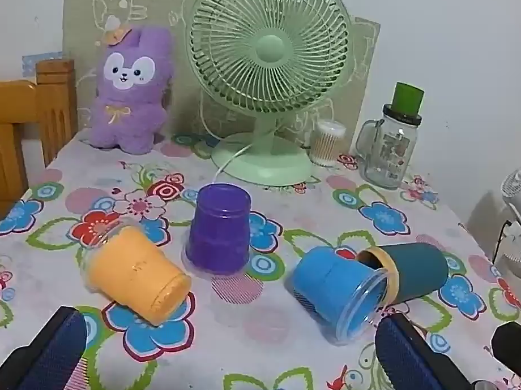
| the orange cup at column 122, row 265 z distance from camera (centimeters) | 27.7 |
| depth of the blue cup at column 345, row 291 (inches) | 10.9 |
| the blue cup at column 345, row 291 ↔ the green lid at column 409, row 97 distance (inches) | 15.8 |
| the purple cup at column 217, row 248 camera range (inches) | 13.3 |
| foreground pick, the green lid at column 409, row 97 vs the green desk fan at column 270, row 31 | green desk fan |
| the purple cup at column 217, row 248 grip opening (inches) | 2.3 |
